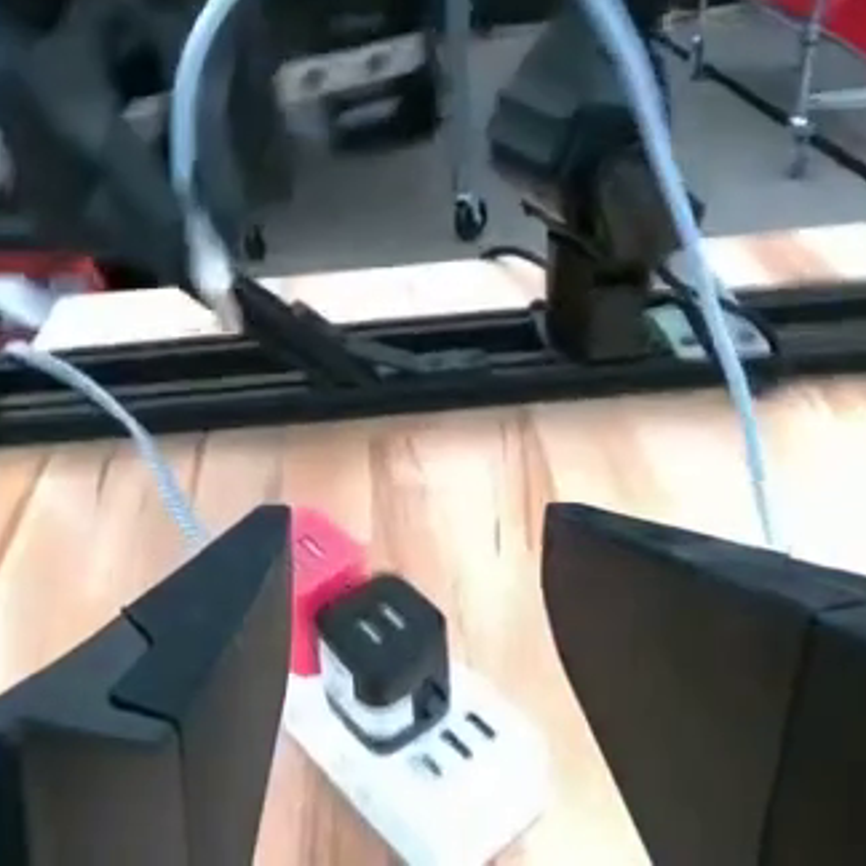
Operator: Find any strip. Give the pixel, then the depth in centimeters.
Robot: (479, 792), 25 centimetres
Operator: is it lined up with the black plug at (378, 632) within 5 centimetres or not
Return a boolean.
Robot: False
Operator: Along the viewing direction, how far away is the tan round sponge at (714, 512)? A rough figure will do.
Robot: I can't spot any tan round sponge.
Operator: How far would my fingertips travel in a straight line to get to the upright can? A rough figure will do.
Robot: I don't see any upright can in this image.
